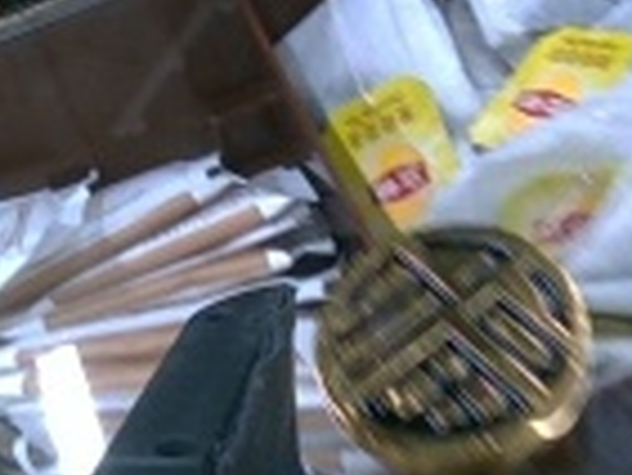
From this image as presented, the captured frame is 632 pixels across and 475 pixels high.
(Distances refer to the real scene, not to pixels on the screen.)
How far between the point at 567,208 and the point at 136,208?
0.087 metres

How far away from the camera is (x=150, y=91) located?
228 mm

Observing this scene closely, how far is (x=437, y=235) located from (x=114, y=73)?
121 mm

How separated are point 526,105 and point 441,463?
10.0cm

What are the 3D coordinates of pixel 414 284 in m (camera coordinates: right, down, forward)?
(0.012, 0.006, 0.119)

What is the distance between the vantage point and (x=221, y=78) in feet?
0.761

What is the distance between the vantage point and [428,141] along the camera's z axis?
0.194 m

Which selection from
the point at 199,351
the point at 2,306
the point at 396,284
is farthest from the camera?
the point at 2,306

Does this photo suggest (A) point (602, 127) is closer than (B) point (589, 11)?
Yes

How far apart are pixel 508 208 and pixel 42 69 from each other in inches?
4.24

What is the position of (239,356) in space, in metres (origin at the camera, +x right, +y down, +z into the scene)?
(-0.007, 0.011, 0.089)

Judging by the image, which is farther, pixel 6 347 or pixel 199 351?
pixel 6 347

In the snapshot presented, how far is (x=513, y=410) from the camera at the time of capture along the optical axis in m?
0.107

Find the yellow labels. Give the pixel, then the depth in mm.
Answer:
(392, 150), 197 mm

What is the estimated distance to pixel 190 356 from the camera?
0.090 metres

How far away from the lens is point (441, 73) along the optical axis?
0.199 m

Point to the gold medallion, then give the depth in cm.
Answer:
[459, 347], 11.3 cm

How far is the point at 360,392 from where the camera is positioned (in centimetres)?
11.1

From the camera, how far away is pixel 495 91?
19.8 cm
